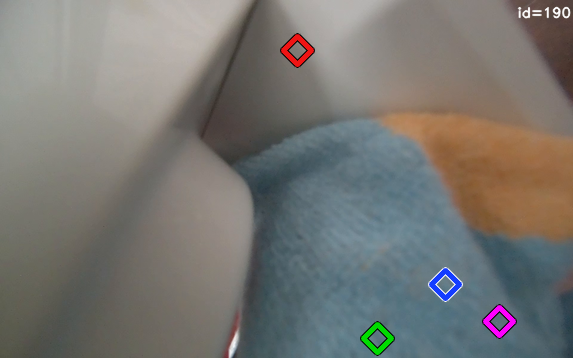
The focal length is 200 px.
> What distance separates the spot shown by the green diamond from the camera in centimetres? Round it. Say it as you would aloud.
Seven centimetres
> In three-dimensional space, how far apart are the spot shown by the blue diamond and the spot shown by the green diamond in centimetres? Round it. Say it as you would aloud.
Three centimetres
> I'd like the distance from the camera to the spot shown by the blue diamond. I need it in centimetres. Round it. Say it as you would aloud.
Seven centimetres
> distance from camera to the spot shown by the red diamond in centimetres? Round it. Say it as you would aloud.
Six centimetres
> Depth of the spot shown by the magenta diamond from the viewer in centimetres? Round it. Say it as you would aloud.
Six centimetres
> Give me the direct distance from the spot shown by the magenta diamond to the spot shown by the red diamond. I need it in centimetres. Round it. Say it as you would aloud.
Ten centimetres
